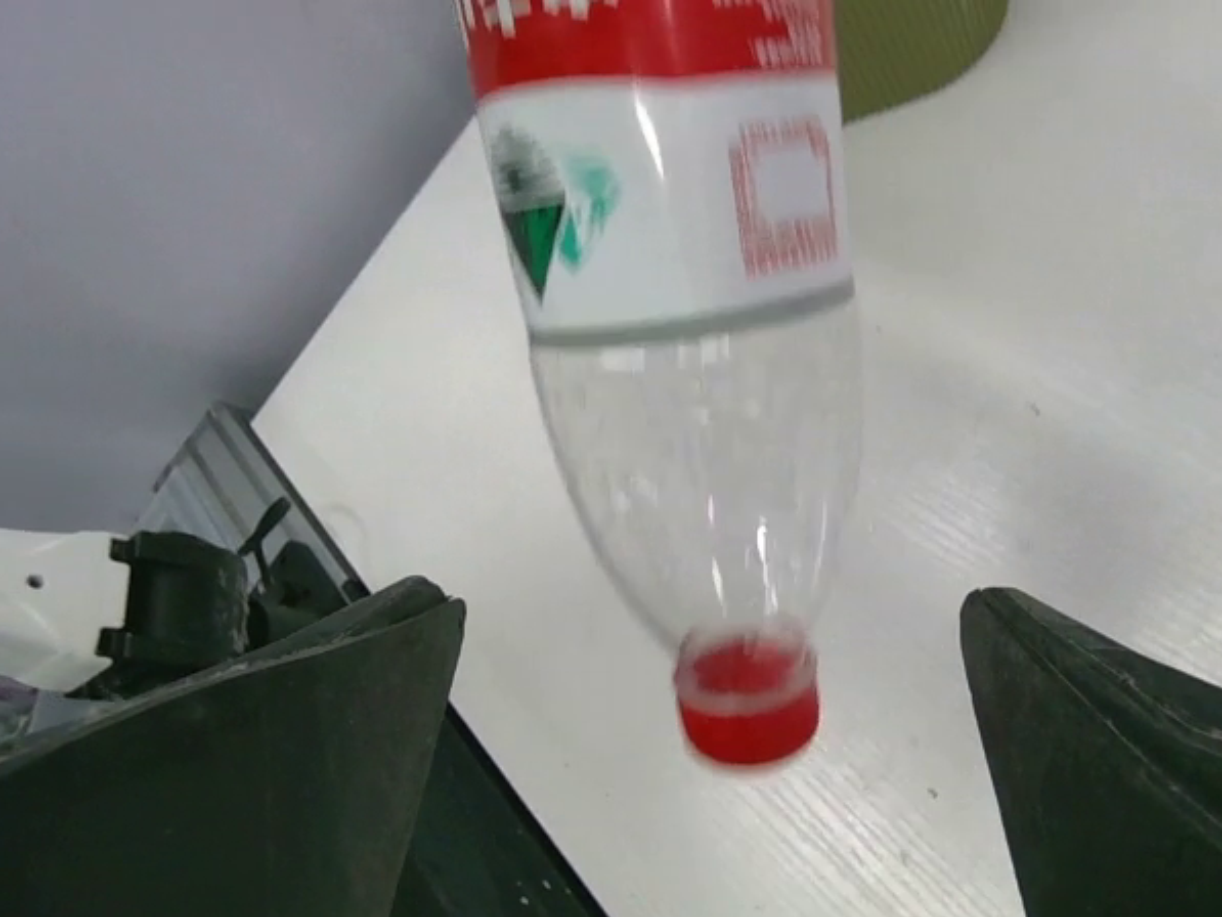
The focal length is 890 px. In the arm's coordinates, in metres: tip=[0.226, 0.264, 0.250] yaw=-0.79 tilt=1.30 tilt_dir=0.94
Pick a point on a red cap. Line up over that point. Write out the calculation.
Red cap: at (744, 674)
Where the gripper would land: (761, 621)
Gap right in the image ≈ -0.007 m
Gap up in the image ≈ -0.009 m
Image right, in the arm's axes = (cos(yaw), sin(yaw)) = (cos(-0.79), sin(-0.79)) = (0.704, -0.710)
Image up, in the arm's axes = (-sin(yaw), cos(yaw)) = (0.710, 0.704)
Move = gap right · image right + gap up · image up = -0.007 · (0.704, -0.710) + (-0.009) · (0.710, 0.704) = (-0.011, -0.001) m
New position = tip + move = (0.226, 0.264) + (-0.011, -0.001) = (0.215, 0.263) m
Length of the move = √((-0.011)² + (-0.001)²) = 0.011 m
Lined up before moving (within 0.02 m)? 0.011 < 0.02, so yes
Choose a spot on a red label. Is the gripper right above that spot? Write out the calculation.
Red label: at (539, 39)
Where the gripper would land: (761, 621)
Gap right in the image ≈ 0.000 m
Gap up in the image ≈ 0.075 m
Image right, in the arm's axes = (cos(yaw), sin(yaw)) = (cos(-0.79), sin(-0.79)) = (0.704, -0.710)
Image up, in the arm's axes = (-sin(yaw), cos(yaw)) = (0.710, 0.704)
Move = gap right · image right + gap up · image up = 0.000 · (0.704, -0.710) + 0.075 · (0.710, 0.704) = (0.053, 0.053) m
New position = tip + move = (0.226, 0.264) + (0.053, 0.053) = (0.279, 0.317) m
Length of the move = √(0.053² + 0.053²) = 0.075 m
Lined up (within 0.02 m)? 0.075 ≥ 0.02, so no
